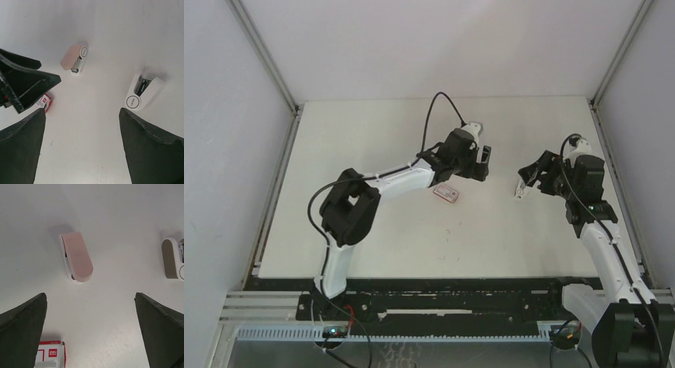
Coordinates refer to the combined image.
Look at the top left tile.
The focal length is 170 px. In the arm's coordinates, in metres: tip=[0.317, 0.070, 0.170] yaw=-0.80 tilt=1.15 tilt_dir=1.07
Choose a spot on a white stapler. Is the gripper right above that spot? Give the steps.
White stapler: pixel (143, 94)
Going straight down, the gripper lands at: (134, 115)
Error right in the image: about 0.022 m
Error up in the image: about 0.033 m
Image right, in the arm's axes = (cos(yaw), sin(yaw)) = (cos(-0.80), sin(-0.80)) = (0.697, -0.717)
Image up, in the arm's axes = (-sin(yaw), cos(yaw)) = (0.717, 0.697)
Move = error right * image right + error up * image up = 0.022 * (0.697, -0.717) + 0.033 * (0.717, 0.697) = (0.039, 0.007) m
Target = tip + move = (0.317, 0.070) + (0.039, 0.007) = (0.356, 0.077) m
Distance to move = sqrt(0.039^2 + 0.007^2) = 0.040 m
Lined up (within 0.02 m)? 0.040 >= 0.02, so no
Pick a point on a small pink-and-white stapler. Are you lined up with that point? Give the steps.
Small pink-and-white stapler: pixel (76, 59)
Going straight down, the gripper lands at: (134, 115)
Error right in the image: about -0.103 m
Error up in the image: about 0.114 m
Image right, in the arm's axes = (cos(yaw), sin(yaw)) = (cos(-0.80), sin(-0.80)) = (0.697, -0.717)
Image up, in the arm's axes = (-sin(yaw), cos(yaw)) = (0.717, 0.697)
Move = error right * image right + error up * image up = -0.103 * (0.697, -0.717) + 0.114 * (0.717, 0.697) = (0.010, 0.153) m
Target = tip + move = (0.317, 0.070) + (0.010, 0.153) = (0.327, 0.223) m
Distance to move = sqrt(0.010^2 + 0.153^2) = 0.153 m
Lined up (within 0.02 m)? 0.153 >= 0.02, so no
